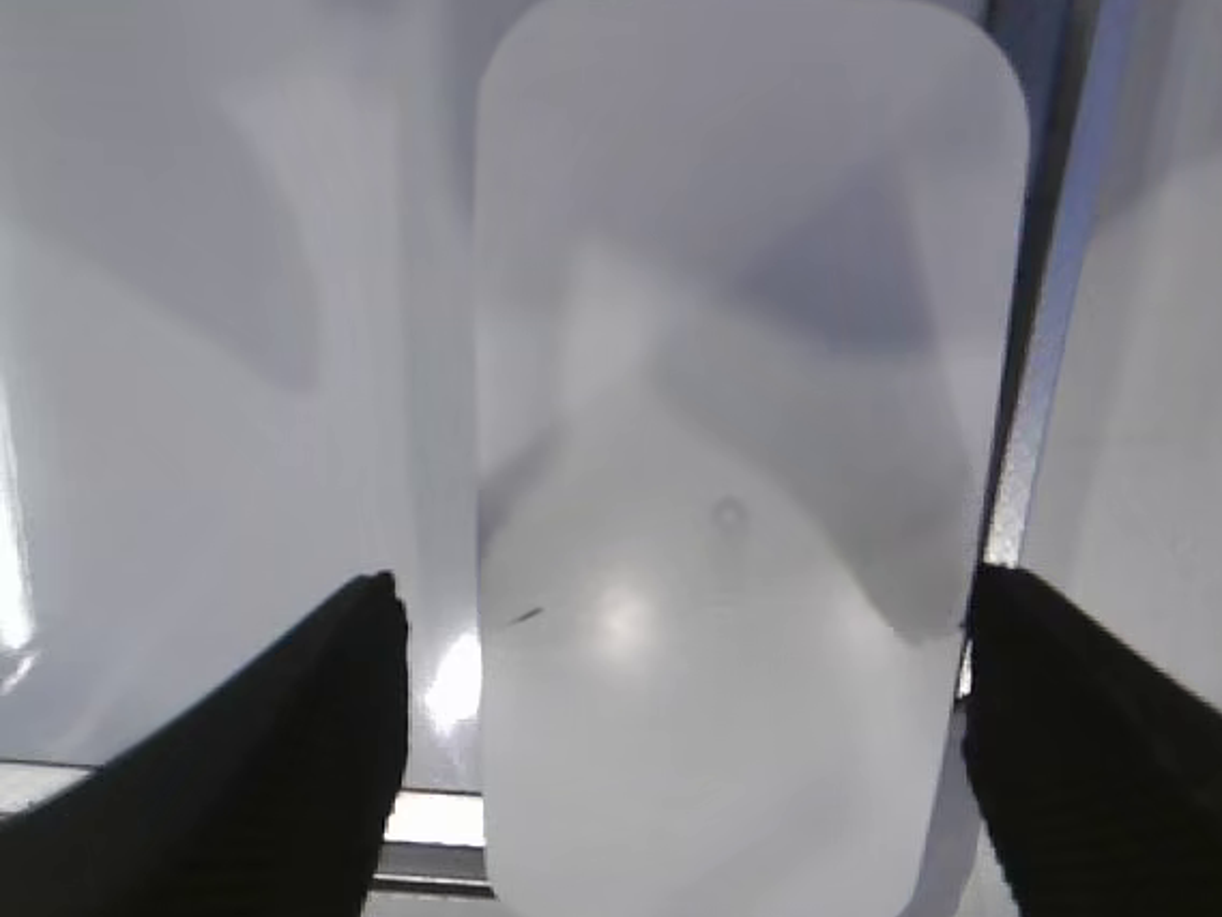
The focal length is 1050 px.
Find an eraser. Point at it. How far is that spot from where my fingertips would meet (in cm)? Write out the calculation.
Where the fingertips would meet: pixel (682, 636), depth ~ 12.1 cm
Eraser: pixel (742, 458), depth ~ 12.3 cm
Forward = object depth - fingertip depth = 12.3 - 12.1 = 0.2 cm
Right of the fingertips ~ 0.7 cm
Down from the fingertips ~ -2.0 cm
Distance = sqrt(forward**2 + right**2 + down**2) = sqrt(0.2**2 + 0.7**2 + (-2.0)**2) = 2.1 cm
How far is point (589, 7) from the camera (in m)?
0.12
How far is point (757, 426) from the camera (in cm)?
12.2
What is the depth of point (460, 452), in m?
0.16
